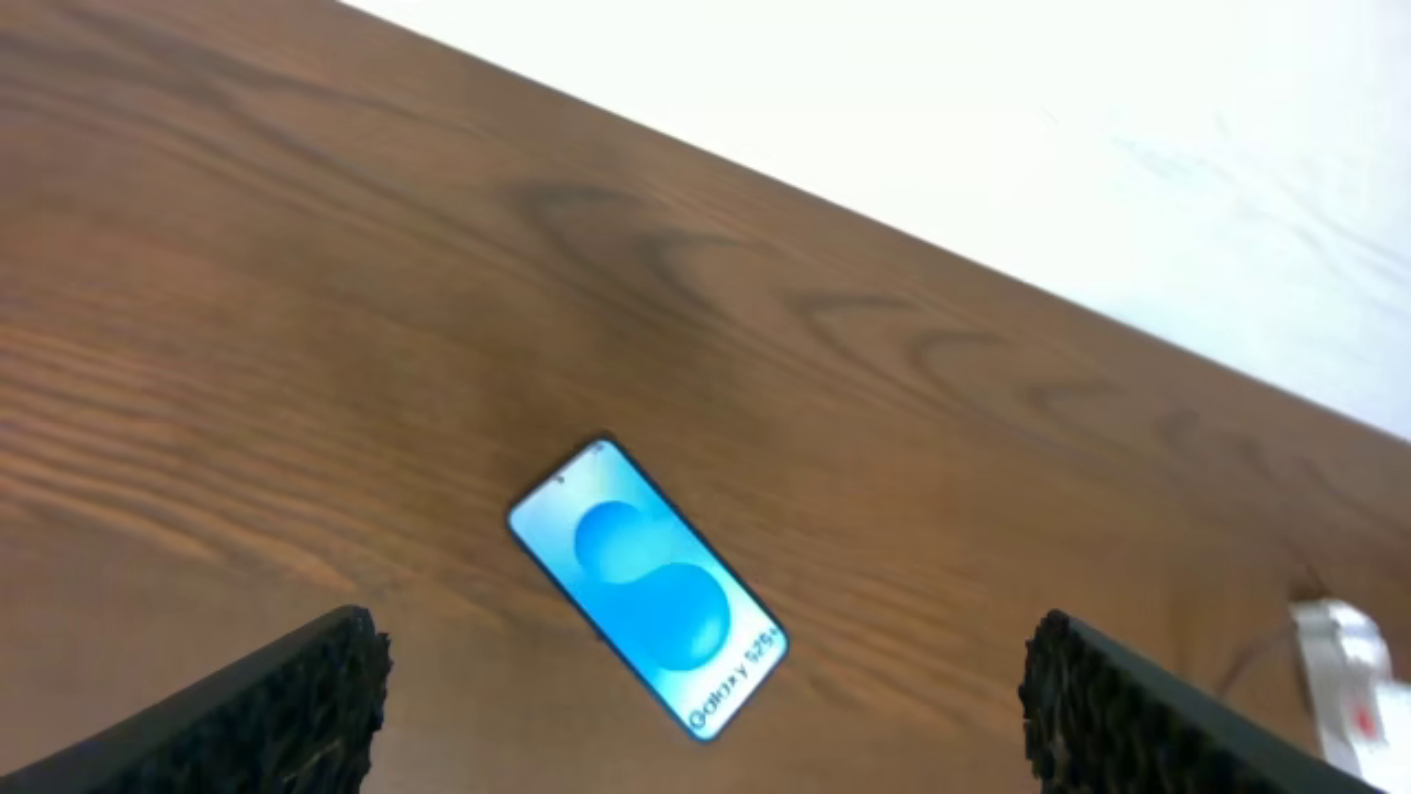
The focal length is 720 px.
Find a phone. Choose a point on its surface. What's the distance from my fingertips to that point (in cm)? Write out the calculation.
Where the fingertips would meet: at (704, 651), depth ≈ 9.5 cm
Phone: at (600, 528), depth ≈ 38.2 cm
Forward = object depth − fingertip depth = 38.2 − 9.5 = 28.7 cm
Right of the fingertips ≈ -5.8 cm
Down from the fingertips ≈ 3.6 cm
Straight-line distance = √(forward² + right² + down²) = √(28.7² + (-5.8)² + 3.6²) = 29.5 cm
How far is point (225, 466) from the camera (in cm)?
33.6
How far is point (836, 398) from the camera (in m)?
0.48
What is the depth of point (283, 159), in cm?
40.2
